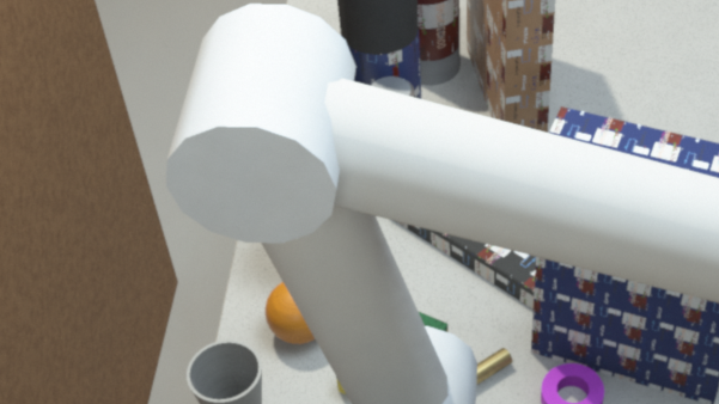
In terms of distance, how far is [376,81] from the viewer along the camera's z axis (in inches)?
51.99

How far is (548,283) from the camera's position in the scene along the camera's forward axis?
1.128 metres

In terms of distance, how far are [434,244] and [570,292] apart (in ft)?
0.769

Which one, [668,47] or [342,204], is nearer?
[342,204]

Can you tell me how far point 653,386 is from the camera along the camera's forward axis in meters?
1.176

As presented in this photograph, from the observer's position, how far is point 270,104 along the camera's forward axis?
72.6 centimetres

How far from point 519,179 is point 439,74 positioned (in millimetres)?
758

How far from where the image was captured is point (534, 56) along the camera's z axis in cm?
131.8

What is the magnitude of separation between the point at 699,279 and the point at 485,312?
19.62 inches

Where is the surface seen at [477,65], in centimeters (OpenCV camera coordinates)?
(14.8, -17.2, 149.2)

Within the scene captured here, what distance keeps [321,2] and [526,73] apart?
41.0cm

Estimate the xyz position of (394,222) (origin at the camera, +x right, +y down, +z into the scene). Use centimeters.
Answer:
(3.9, 2.4, 135.6)

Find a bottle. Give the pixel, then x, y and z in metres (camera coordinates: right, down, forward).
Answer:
(379, 6), at (0.022, -0.208, 1.271)

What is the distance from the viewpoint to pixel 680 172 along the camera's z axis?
78.6 centimetres

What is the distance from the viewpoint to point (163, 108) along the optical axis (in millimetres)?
2838

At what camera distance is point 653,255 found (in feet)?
2.517

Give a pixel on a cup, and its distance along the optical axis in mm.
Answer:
(226, 380), 1191 mm

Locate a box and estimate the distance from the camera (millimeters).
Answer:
[511, 16], 1271 millimeters
